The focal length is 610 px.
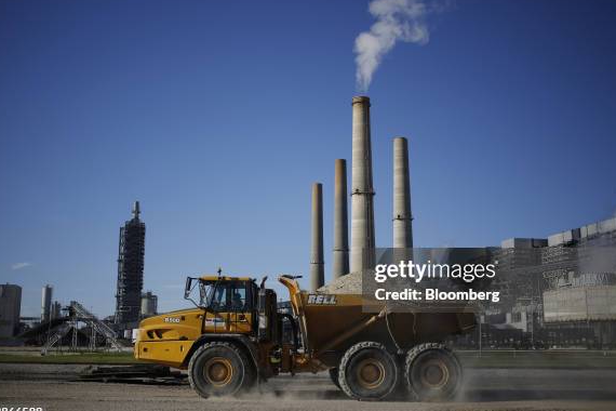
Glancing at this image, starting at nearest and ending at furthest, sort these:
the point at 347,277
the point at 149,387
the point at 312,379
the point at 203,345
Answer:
the point at 203,345
the point at 149,387
the point at 312,379
the point at 347,277

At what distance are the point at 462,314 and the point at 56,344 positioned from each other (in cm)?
5493

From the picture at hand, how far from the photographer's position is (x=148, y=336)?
14359 mm

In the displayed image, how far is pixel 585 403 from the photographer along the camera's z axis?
14073mm

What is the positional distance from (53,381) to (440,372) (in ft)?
37.8

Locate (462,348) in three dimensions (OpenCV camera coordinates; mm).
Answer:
(12523, 11651, 49373)

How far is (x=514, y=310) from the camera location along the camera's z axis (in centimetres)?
6725

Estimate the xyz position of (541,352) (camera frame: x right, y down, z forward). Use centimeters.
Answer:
(1659, 1039, 4310)

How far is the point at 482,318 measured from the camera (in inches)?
2255

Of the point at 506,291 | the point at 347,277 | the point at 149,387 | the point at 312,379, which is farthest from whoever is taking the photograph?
the point at 506,291

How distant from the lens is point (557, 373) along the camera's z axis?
2326cm

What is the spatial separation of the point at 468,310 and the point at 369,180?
42.1 metres

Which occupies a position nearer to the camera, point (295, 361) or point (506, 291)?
point (295, 361)

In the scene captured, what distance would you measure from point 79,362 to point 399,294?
63.3ft

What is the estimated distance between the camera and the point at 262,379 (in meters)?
14.3

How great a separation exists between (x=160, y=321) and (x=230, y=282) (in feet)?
6.22

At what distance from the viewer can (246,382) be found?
13832mm

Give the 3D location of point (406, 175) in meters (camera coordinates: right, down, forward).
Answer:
(9.80, -2.94, 60.19)

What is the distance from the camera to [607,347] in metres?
50.8

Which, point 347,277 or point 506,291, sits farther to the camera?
point 506,291

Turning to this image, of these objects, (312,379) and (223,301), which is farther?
(312,379)

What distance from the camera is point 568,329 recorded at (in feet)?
185

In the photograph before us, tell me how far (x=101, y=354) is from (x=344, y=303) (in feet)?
101
